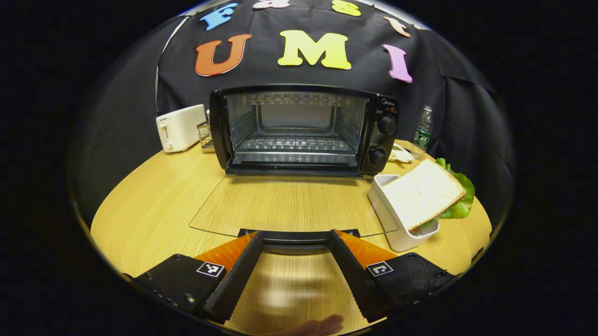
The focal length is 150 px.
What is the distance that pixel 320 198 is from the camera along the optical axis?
0.803 feet

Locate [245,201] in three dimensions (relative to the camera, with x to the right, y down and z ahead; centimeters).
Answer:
(-8.4, 5.8, 23.2)

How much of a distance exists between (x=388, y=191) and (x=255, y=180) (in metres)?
0.24

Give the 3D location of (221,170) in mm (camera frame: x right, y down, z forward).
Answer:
(-173, -1, 311)

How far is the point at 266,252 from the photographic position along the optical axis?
15.1 cm

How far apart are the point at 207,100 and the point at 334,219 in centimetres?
73.8

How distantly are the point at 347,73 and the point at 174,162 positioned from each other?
76.9 centimetres

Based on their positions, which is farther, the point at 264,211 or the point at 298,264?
the point at 264,211

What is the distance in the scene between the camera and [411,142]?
2.169ft

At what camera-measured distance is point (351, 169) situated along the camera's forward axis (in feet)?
0.88

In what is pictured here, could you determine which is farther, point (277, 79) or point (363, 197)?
point (277, 79)

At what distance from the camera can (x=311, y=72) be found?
501 millimetres

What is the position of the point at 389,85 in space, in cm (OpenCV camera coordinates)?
(44.8, -47.0, 50.3)

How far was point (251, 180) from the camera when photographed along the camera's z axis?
0.928 ft

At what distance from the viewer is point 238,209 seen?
0.21 m

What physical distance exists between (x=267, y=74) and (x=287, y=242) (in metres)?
0.67

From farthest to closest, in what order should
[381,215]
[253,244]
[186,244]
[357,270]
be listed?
[381,215], [186,244], [253,244], [357,270]

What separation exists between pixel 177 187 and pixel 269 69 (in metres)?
0.60

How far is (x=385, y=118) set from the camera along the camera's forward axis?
196mm

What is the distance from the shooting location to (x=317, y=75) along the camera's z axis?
50.9 cm

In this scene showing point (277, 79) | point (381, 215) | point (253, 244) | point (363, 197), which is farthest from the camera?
point (277, 79)

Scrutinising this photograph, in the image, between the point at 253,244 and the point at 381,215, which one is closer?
the point at 253,244
